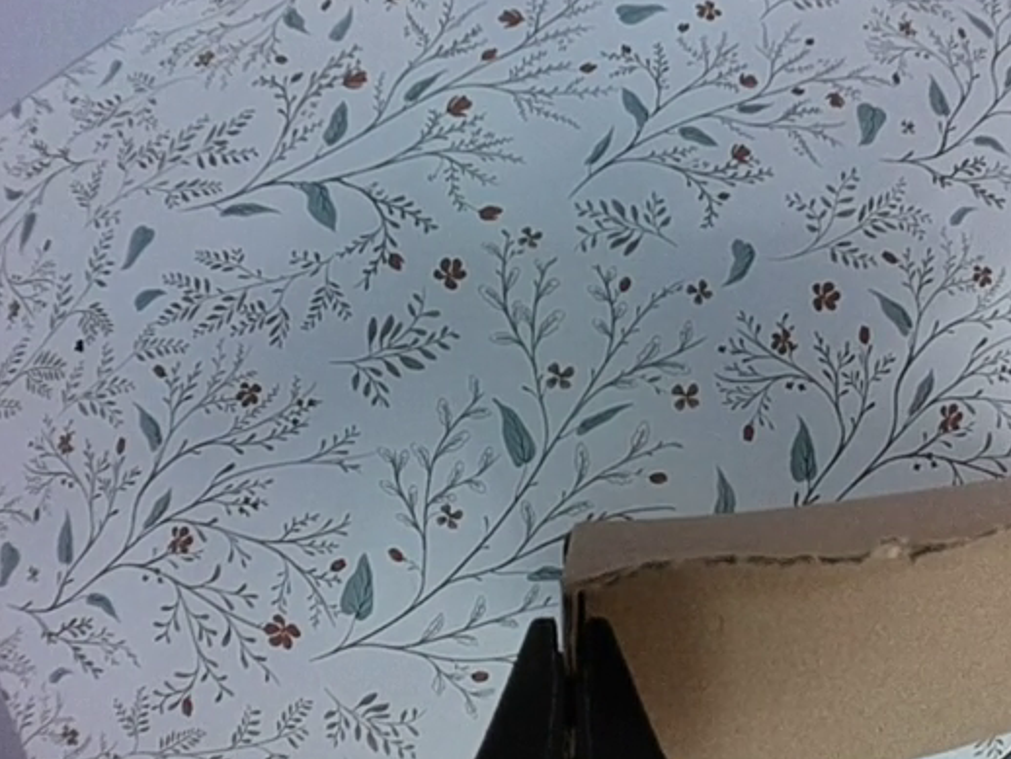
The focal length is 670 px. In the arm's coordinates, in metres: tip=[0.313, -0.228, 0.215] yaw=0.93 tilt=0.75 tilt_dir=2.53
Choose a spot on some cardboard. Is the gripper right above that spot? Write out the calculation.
Cardboard: at (871, 633)
Where the gripper would land: (579, 561)
Error right in the image ≈ 0.064 m
Error up in the image ≈ -0.007 m
Image right, in the arm's axes = (cos(yaw), sin(yaw)) = (cos(0.93), sin(0.93)) = (0.598, 0.802)
Image up, in the arm's axes = (-sin(yaw), cos(yaw)) = (-0.802, 0.598)
Move = error right · image right + error up · image up = 0.064 · (0.598, 0.802) + (-0.007) · (-0.802, 0.598) = (0.044, 0.047) m
Target = tip + move = (0.313, -0.228) + (0.044, 0.047) = (0.357, -0.181) m
Distance to move = √(0.044² + 0.047²) = 0.064 m
Lined up (within 0.02 m)? 0.064 ≥ 0.02, so no
